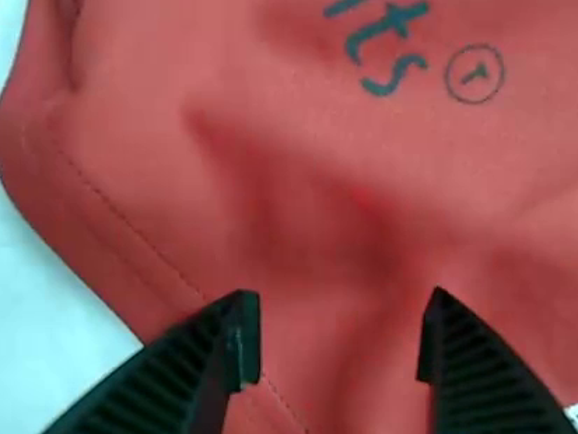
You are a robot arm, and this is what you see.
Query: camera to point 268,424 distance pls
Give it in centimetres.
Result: ~16.2 centimetres
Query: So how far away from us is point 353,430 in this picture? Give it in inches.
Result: ~6.4 inches
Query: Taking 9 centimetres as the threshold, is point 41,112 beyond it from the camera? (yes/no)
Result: Yes
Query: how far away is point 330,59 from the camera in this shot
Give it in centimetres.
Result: ~14.4 centimetres
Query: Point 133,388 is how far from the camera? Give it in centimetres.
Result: ~9.9 centimetres
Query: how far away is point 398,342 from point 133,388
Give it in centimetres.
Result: ~7.9 centimetres
